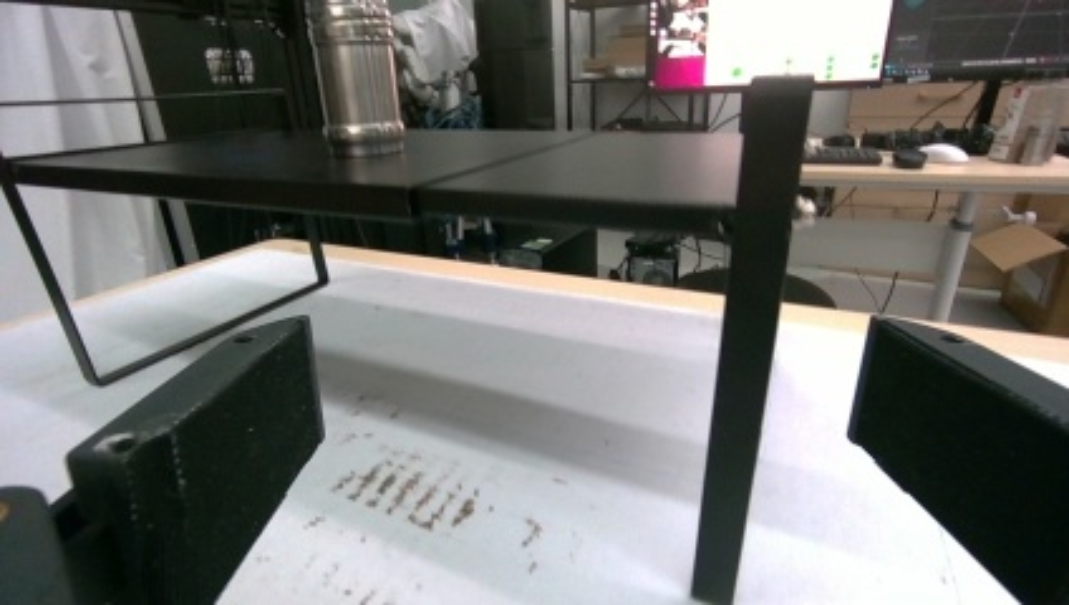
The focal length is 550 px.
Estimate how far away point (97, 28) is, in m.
1.553
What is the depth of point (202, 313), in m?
0.483
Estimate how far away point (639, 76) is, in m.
2.780
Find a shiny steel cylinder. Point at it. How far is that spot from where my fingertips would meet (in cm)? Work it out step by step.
Where the fingertips would meet: pixel (577, 342), depth ≈ 11.2 cm
Shiny steel cylinder: pixel (359, 102), depth ≈ 27.4 cm
Ahead = object depth - fingertip depth = 27.4 - 11.2 = 16.2 cm
Right of the fingertips ≈ -9.6 cm
Down from the fingertips ≈ -10.9 cm
Total distance = √(ahead² + right² + down²) = √(16.2² + (-9.6)² + (-10.9)²) = 21.8 cm
